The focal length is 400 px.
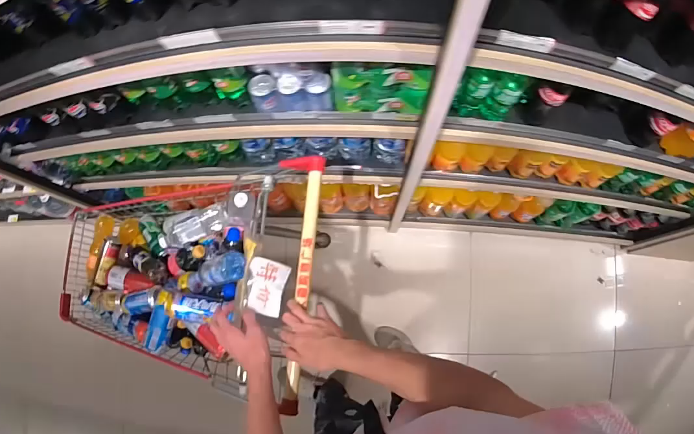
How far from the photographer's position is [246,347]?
64.6 centimetres

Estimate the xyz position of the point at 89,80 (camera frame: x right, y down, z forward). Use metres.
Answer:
(-0.521, -0.309, 0.674)

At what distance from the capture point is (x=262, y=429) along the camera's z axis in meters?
0.54

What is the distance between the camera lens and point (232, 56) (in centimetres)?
59.4

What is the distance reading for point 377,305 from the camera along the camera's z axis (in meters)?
1.64

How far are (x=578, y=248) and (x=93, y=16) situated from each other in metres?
1.94

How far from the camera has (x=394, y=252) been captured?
1709 millimetres

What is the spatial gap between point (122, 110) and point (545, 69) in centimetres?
92.2

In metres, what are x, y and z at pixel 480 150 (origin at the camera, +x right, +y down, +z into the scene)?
(0.378, -0.194, 1.081)

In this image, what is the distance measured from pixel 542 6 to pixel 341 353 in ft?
2.35

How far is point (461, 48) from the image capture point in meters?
0.47

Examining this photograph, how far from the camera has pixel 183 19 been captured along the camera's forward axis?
615mm

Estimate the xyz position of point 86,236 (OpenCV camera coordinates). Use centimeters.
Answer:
(-86.3, 3.9, 112.3)

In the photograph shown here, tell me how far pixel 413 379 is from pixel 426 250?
121.1 centimetres

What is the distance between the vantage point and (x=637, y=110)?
795 mm

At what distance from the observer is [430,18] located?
2.016 feet
